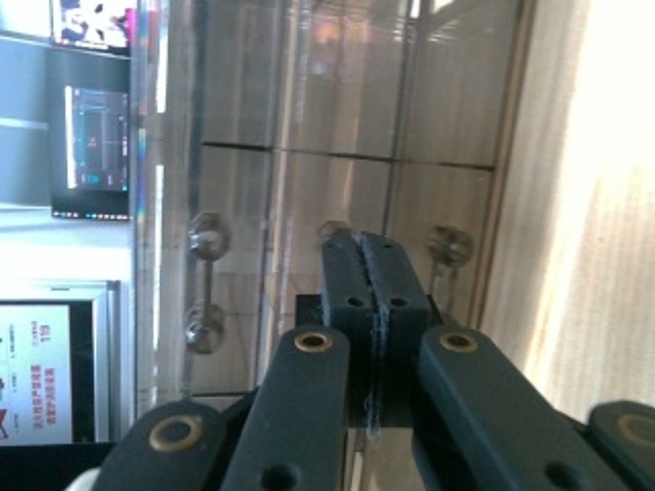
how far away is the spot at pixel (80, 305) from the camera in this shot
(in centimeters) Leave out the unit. 140.6
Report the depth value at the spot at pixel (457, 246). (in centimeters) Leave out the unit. 12.7
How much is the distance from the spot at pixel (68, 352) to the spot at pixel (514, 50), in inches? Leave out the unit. 64.7
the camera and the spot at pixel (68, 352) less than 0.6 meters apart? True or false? False.
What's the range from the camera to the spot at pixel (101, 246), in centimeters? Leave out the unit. 142.7
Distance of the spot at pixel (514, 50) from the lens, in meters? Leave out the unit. 0.128
